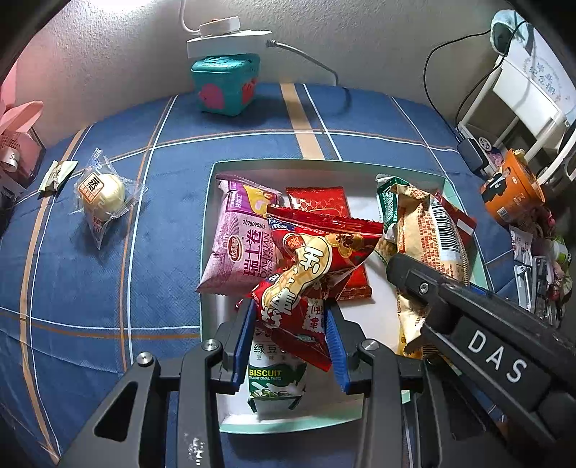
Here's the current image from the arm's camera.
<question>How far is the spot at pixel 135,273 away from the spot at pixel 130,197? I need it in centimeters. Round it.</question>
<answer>9 centimeters</answer>
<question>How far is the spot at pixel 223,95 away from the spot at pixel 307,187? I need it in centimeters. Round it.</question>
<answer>18 centimeters</answer>
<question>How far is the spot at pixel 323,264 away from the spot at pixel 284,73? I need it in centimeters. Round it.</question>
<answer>39 centimeters</answer>
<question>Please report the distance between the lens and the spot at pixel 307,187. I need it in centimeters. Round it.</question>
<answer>23 centimeters</answer>
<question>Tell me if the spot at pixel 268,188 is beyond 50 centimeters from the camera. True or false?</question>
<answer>false</answer>
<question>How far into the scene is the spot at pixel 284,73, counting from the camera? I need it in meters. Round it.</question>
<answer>0.32 meters</answer>
